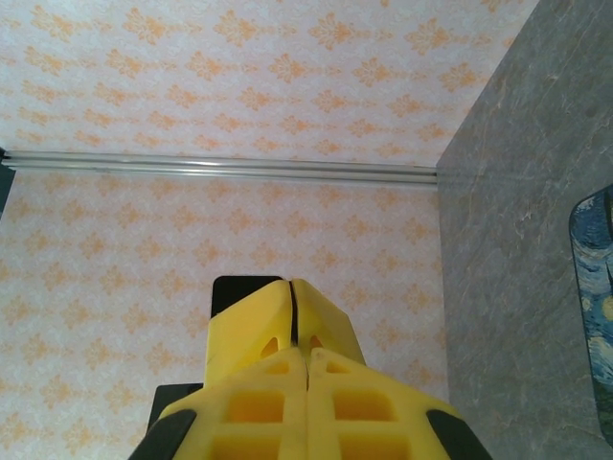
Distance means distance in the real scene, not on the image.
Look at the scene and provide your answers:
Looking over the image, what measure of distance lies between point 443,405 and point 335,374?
22 mm

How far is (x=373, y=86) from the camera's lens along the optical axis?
0.571 meters

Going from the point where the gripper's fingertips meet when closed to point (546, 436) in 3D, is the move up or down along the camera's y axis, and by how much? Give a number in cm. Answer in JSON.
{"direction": "down", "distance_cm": 16.2}

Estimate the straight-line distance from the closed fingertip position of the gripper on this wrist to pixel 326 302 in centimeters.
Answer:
2.9

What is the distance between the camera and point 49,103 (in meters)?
0.659

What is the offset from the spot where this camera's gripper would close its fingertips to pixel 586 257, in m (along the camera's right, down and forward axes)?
(0.149, -0.019, 0.108)

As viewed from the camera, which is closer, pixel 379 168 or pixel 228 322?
pixel 228 322

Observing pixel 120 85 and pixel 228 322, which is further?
pixel 120 85

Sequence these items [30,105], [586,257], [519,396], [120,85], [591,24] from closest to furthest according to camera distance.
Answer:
[586,257], [591,24], [519,396], [120,85], [30,105]

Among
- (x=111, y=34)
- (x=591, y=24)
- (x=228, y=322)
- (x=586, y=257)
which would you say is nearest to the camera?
(x=228, y=322)

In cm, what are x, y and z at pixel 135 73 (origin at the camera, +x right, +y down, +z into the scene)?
(-27.0, -23.7, 57.4)

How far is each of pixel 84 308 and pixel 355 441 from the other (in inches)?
33.03

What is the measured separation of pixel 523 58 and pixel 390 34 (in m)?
0.160

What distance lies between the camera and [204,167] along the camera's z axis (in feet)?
2.675

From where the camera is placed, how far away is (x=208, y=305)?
2.434 feet

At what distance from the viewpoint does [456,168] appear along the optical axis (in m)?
0.633

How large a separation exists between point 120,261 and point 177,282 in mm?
134

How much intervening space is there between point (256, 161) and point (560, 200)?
1.946 feet

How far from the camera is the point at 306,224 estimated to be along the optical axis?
790 millimetres

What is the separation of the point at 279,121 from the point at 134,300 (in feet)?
1.497

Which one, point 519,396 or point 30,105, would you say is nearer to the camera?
point 519,396

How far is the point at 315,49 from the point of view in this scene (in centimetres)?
50.8

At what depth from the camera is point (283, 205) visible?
805mm

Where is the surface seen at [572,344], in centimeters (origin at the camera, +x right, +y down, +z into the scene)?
(22.5, 10.1, 31.9)

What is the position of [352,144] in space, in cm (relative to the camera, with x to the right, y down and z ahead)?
(8.3, -16.2, 73.2)

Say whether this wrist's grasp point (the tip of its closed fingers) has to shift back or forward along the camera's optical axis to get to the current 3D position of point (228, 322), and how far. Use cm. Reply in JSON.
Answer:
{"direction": "forward", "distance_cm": 2.3}

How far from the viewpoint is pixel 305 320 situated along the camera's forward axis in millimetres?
103
